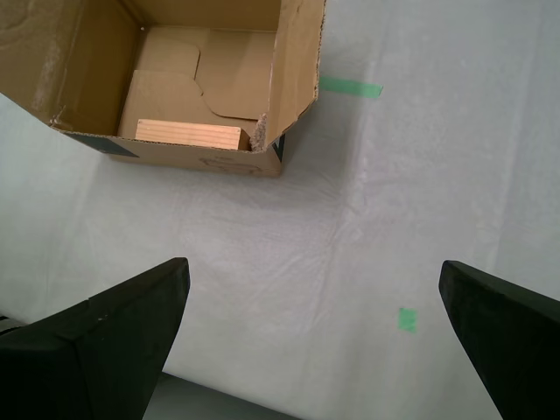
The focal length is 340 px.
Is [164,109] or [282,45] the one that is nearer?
[282,45]

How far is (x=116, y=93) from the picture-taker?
1.354 ft

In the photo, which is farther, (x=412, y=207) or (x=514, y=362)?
(x=412, y=207)

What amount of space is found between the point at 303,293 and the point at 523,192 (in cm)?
25.7

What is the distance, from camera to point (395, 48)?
15.65 inches

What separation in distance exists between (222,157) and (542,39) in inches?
14.99

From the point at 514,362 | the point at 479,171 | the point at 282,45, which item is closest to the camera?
the point at 514,362

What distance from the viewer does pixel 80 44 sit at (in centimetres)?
35.1

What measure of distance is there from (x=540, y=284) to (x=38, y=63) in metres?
0.54

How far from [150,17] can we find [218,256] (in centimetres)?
31.3

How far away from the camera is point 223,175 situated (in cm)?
39.9

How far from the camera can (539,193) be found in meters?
0.35

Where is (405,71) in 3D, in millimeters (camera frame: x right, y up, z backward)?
(139, 163, -391)

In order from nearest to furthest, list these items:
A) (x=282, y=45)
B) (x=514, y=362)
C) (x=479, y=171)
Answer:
(x=514, y=362)
(x=282, y=45)
(x=479, y=171)

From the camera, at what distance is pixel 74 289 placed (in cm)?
39.9

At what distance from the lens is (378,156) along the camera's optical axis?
1.245 feet

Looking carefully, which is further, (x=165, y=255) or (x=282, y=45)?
(x=165, y=255)

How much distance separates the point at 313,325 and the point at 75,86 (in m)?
0.35

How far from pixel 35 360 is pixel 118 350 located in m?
0.02

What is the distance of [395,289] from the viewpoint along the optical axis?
354mm

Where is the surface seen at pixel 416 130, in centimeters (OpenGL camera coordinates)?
(14.7, 9.1, -37.9)

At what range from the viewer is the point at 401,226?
364 millimetres

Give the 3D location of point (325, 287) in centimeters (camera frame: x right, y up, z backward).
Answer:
(4.2, -8.1, -36.3)
